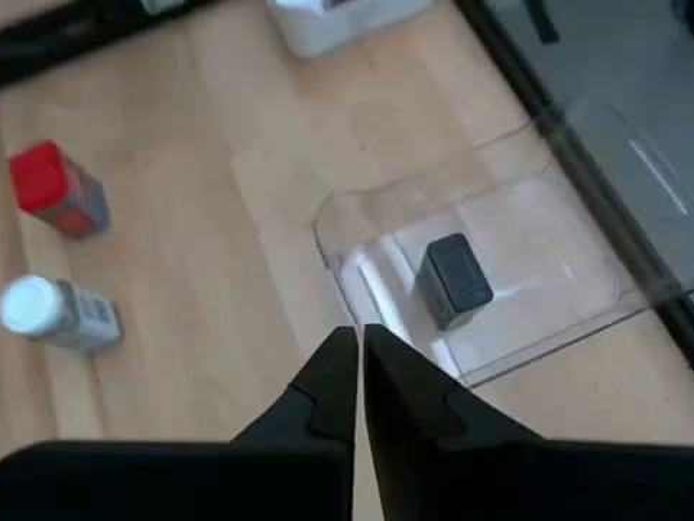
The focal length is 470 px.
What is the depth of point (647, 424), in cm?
37.8
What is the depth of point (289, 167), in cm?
48.8
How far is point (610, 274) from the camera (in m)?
0.417
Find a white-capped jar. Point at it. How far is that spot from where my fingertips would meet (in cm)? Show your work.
Where the fingertips would meet: pixel (358, 342), depth ≈ 10.9 cm
White-capped jar: pixel (48, 310), depth ≈ 35.1 cm
Ahead = object depth - fingertip depth = 35.1 - 10.9 = 24.2 cm
Right of the fingertips ≈ -21.1 cm
Down from the fingertips ≈ 1.7 cm
Distance = √(ahead² + right² + down²) = √(24.2² + (-21.1)² + 1.7²) = 32.2 cm
